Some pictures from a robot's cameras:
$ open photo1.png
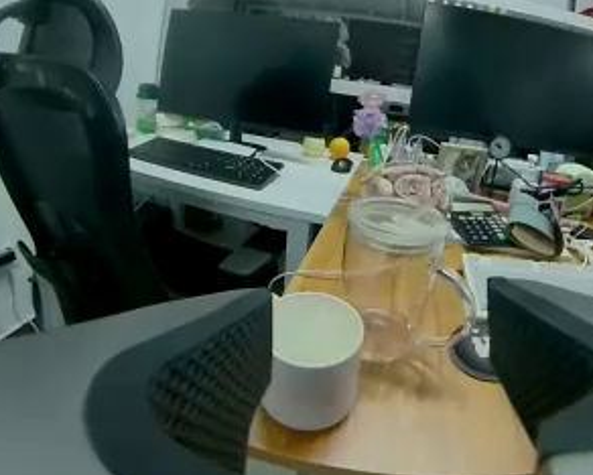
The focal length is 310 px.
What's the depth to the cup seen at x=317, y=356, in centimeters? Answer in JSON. {"result_cm": 22.0}
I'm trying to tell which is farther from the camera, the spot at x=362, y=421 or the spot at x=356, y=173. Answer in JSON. {"result": "spot at x=356, y=173"}
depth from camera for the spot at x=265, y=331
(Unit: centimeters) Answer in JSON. {"result_cm": 10.0}
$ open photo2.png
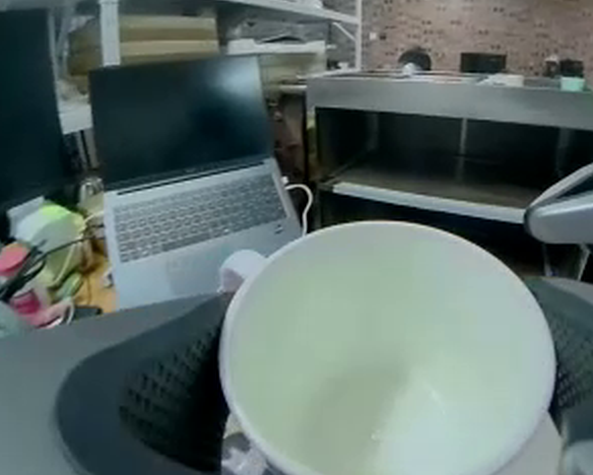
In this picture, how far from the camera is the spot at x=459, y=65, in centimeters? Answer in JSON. {"result_cm": 278.0}
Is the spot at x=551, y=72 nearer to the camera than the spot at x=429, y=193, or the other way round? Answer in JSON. {"result": "spot at x=429, y=193"}
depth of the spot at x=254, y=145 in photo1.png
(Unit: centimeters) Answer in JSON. {"result_cm": 105.4}
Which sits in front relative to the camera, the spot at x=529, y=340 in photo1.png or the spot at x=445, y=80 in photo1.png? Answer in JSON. {"result": "spot at x=529, y=340 in photo1.png"}
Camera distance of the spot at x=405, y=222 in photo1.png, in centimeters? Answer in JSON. {"result_cm": 27.8}
